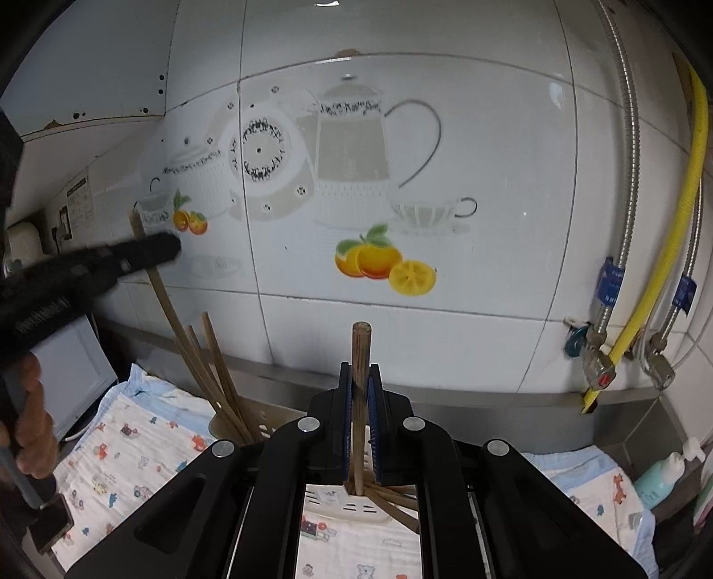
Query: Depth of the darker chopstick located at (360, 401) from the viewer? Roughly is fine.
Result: 11 centimetres
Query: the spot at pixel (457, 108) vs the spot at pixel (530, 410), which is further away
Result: the spot at pixel (530, 410)
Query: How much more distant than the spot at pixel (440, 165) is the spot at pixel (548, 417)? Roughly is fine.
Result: 7 centimetres
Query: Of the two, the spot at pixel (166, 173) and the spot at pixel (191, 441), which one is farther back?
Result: the spot at pixel (191, 441)
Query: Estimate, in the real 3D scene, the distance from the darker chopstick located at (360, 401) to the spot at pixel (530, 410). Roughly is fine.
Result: 29 centimetres
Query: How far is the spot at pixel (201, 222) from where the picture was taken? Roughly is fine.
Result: 28 centimetres
